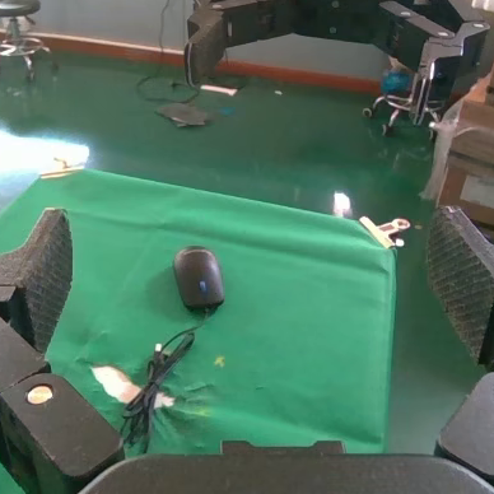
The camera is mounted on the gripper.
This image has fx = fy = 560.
What's the span of the black mouse at 197,278 along its longest direction? Measure in cm. Tell me briefly.
=> Roughly 8.4 cm at its longest.
need width of the black mouse at 197,278
Measure in cm. Tell me briefly.
=> Around 5.5 cm across.
How far back from the lens is the black mouse at 197,278? Measure in cm. Tell me briefly.
=> Estimated at 67.6 cm.
